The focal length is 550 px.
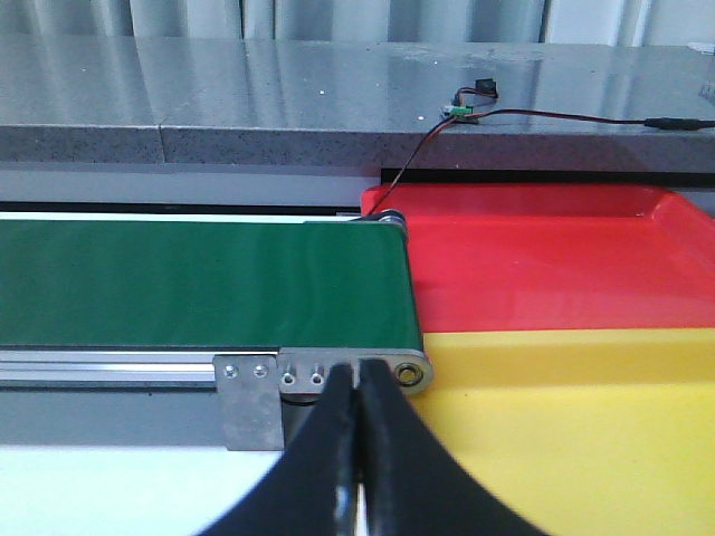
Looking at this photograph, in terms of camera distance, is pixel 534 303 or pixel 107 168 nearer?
pixel 534 303

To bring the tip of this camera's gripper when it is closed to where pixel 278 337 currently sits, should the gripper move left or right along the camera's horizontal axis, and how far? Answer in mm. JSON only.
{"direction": "left", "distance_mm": 44}

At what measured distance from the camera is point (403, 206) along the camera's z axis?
584mm

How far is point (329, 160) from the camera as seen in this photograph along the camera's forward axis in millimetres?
557

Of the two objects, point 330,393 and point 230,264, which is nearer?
point 330,393

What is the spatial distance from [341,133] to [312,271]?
22.7 centimetres

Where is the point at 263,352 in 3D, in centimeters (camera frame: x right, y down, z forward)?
(-4.8, 5.1, 28.8)

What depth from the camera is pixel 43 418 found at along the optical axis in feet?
1.10

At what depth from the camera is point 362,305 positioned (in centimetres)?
32.5

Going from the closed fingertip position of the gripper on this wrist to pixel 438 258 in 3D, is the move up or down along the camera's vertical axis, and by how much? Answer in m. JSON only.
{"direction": "up", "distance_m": 0.029}

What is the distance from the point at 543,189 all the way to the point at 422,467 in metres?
0.55

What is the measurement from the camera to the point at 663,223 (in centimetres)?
56.7

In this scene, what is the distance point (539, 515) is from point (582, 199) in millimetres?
387

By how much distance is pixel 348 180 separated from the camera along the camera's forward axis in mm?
584

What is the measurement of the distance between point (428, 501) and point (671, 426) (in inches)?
13.02

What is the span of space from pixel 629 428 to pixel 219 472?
0.24 m

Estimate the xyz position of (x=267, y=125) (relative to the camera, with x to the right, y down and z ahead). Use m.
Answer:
(-0.087, -0.130, 0.554)

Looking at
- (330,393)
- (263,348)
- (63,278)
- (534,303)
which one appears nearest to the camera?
(330,393)

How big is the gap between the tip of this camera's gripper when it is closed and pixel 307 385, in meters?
0.18

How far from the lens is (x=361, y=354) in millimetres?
286

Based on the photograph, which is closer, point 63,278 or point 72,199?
point 63,278

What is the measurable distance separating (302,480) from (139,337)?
248mm

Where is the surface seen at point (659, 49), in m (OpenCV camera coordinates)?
(0.571, -0.384, 1.037)

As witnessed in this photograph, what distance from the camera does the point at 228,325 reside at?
1.000 ft

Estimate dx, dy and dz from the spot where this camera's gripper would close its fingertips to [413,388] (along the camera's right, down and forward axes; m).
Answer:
(0.029, 0.039, 0.176)

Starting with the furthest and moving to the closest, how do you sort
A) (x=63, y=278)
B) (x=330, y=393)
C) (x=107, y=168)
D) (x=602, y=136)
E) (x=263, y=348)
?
(x=107, y=168)
(x=602, y=136)
(x=63, y=278)
(x=263, y=348)
(x=330, y=393)

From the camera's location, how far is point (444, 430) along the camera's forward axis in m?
0.33
